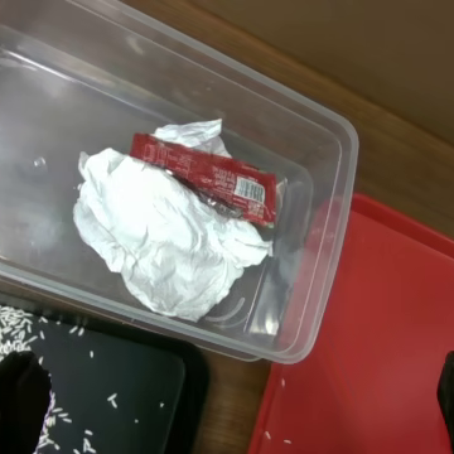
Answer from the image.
Operator: how far do the fingers have to go forward to get to the black tray at [146, 366]
Robot: About 16.6 cm.
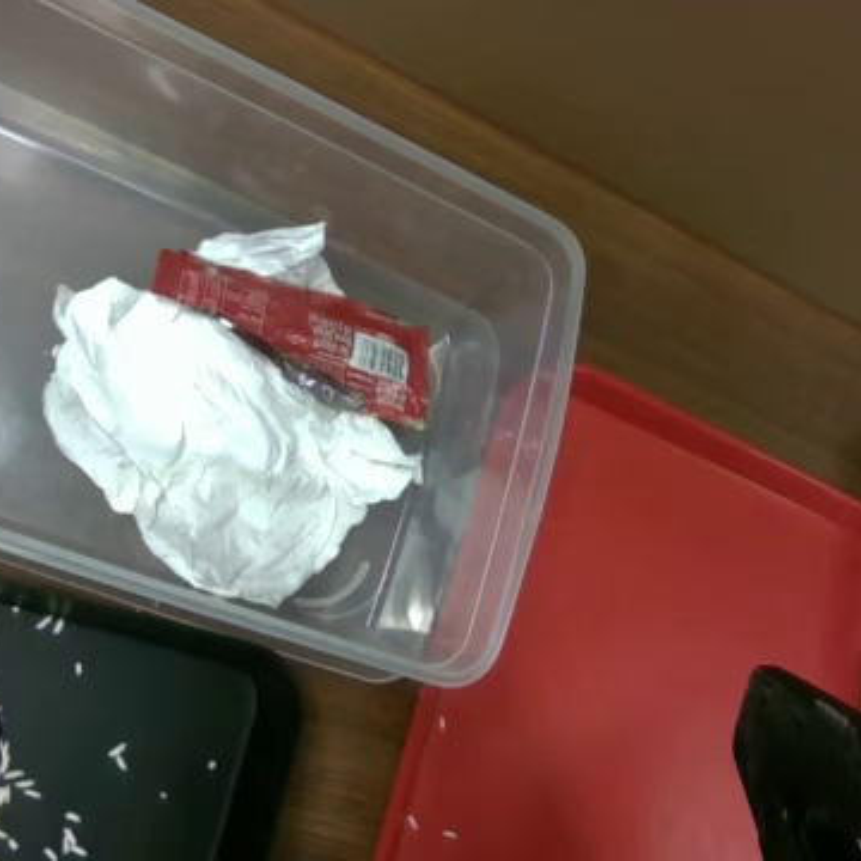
Operator: how far do the fingers have to go forward to get to the black tray at [182, 692]
Robot: About 16.6 cm.
